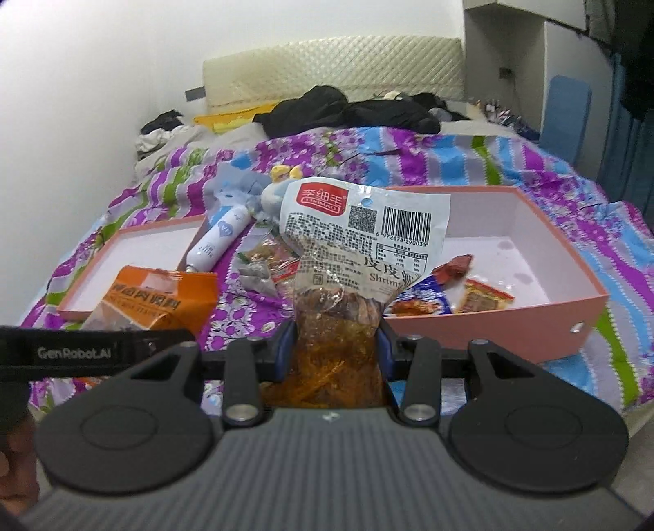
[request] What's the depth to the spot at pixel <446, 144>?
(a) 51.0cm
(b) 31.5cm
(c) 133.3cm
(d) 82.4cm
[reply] (d) 82.4cm
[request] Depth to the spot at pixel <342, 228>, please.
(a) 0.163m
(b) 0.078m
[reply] (a) 0.163m
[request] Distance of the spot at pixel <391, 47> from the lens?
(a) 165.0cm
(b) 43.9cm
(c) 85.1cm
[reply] (a) 165.0cm
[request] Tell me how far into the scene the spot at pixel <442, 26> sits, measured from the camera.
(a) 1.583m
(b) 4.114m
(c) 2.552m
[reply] (a) 1.583m
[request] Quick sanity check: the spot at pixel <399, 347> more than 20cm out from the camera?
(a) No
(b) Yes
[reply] (a) No
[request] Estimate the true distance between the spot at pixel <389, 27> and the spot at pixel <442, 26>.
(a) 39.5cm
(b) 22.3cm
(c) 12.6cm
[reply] (a) 39.5cm
